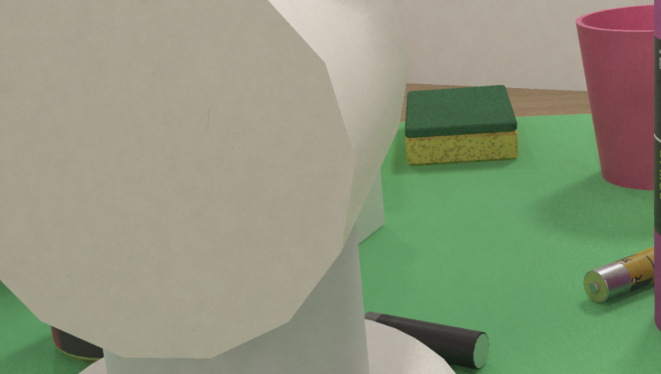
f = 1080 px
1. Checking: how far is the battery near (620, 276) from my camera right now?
about 44.6 cm
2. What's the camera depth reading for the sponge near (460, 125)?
about 65.0 cm
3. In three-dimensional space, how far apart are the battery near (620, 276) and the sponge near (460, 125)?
about 22.2 cm
